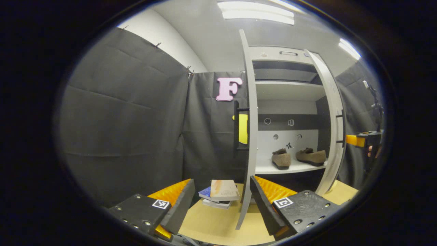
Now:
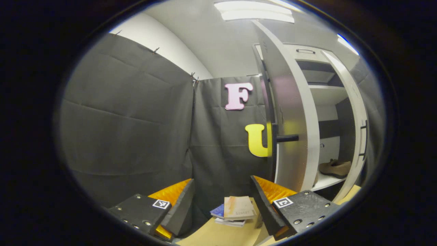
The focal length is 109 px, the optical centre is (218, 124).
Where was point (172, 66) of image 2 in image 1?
[171, 59]
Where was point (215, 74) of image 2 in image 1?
[209, 68]
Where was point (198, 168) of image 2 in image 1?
[188, 152]
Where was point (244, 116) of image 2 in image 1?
[233, 107]
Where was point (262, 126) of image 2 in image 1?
[247, 117]
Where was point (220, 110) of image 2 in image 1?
[211, 101]
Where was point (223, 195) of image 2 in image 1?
[211, 177]
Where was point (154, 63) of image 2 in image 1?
[156, 56]
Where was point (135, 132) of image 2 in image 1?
[136, 116]
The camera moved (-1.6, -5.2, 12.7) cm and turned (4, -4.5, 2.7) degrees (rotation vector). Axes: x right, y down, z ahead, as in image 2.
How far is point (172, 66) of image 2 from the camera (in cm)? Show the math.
Match in image 1: (171, 59)
Lens distortion: too large to triangulate
Depth: about 93.8 cm
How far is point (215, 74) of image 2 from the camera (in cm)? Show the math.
Match in image 1: (209, 68)
Lens distortion: too large to triangulate
Depth: about 280.2 cm
